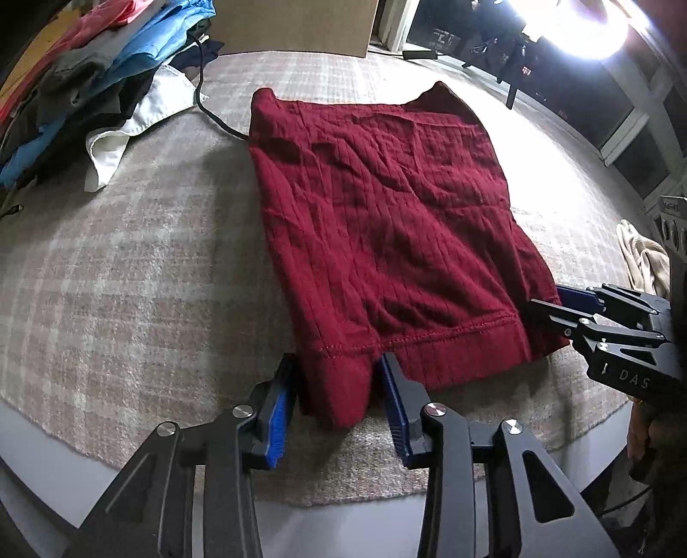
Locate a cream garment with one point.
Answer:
[644,257]

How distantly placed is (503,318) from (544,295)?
0.155ft

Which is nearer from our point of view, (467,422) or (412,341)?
(467,422)

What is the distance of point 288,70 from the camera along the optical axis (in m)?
0.264

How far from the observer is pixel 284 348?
13.4 centimetres

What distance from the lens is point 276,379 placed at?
3.81 inches

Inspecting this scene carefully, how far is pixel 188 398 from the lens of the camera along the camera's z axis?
4.51 inches

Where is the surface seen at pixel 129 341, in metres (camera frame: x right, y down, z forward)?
(-0.125, 0.032, 0.118)

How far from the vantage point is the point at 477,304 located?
13.6 cm

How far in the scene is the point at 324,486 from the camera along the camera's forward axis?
0.108 m

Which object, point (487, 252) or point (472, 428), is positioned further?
point (487, 252)

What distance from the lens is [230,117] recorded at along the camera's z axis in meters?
0.205

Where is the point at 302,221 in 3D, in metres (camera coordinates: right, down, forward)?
(-0.020, -0.035, 0.137)

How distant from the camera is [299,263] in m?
0.125

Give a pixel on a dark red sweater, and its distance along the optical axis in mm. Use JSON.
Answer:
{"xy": [386, 223], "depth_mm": 148}

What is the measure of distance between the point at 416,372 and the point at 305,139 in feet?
0.532

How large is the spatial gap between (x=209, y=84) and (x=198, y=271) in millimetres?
280

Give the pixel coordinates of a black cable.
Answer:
[209,113]

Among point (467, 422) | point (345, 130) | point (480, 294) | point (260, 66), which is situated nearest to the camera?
point (467, 422)

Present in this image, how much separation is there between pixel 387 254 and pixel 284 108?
0.150 meters
